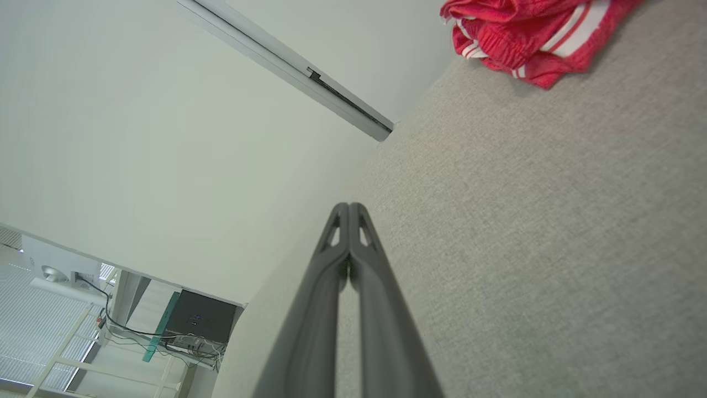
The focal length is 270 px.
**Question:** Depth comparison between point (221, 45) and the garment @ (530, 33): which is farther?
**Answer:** Point (221, 45)

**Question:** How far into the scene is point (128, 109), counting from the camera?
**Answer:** Approximately 660 millimeters

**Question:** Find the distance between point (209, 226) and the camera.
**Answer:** Approximately 911 millimeters

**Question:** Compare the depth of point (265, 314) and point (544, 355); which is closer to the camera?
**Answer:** Point (544, 355)

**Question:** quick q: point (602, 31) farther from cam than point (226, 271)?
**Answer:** No

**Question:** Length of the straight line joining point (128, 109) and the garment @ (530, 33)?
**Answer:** Approximately 842 millimeters

